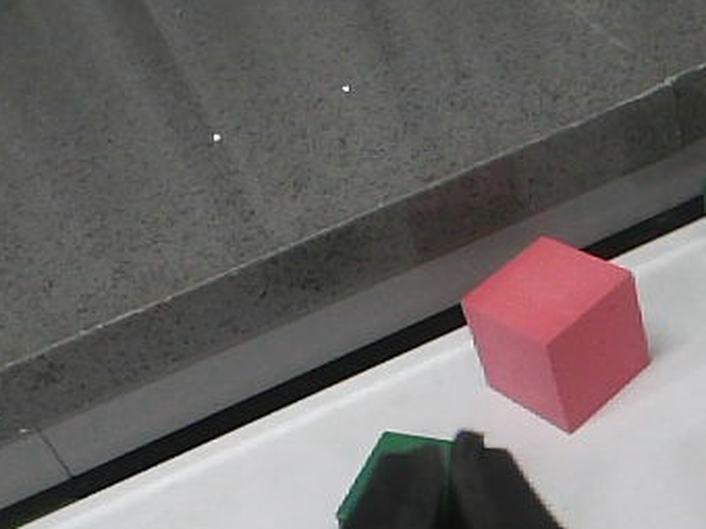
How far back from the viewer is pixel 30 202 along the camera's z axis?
0.656 metres

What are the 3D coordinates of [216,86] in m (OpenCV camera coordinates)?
(-0.093, -0.123, 0.720)

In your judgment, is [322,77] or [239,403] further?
[322,77]

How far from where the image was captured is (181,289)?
0.515 meters

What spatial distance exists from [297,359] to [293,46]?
10.46 inches

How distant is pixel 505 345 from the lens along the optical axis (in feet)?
1.583

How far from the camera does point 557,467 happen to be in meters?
0.470

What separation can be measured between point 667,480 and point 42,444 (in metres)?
0.316

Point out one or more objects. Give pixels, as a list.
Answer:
- green cube (395, 442)

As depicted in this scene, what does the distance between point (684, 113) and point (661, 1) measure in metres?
0.107

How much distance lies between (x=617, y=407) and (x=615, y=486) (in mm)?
48

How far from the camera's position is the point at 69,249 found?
587 mm

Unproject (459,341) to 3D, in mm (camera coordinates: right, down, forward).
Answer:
(60, 43, 563)

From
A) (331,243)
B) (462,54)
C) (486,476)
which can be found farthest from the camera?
(462,54)

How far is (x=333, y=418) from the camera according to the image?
549mm

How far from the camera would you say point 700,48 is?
54.2 cm

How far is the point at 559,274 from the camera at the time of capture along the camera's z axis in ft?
1.595
